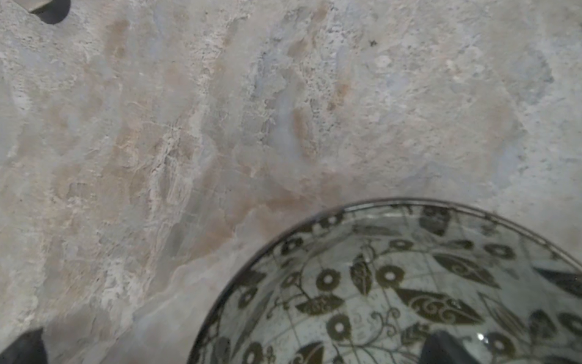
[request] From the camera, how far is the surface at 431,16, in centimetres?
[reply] around 16.7 centimetres
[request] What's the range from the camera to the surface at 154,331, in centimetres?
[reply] around 16.5 centimetres
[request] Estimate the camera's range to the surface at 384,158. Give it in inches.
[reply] around 6.6 inches
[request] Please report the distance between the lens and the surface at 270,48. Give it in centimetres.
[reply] around 16.7 centimetres
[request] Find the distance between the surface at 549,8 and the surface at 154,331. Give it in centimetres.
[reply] around 19.4 centimetres
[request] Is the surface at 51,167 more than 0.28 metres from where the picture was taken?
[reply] no
